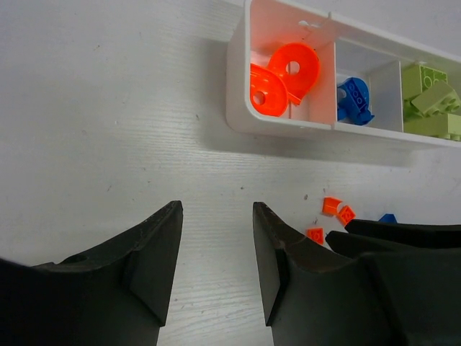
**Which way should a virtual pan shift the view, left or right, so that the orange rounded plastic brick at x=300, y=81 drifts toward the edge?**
Left.

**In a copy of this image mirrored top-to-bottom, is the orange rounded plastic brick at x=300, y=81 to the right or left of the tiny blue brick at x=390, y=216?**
Left.

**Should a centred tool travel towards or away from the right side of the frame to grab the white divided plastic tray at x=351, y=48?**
Towards.

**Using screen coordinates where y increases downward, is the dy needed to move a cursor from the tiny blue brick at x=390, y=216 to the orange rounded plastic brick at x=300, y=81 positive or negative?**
Negative.

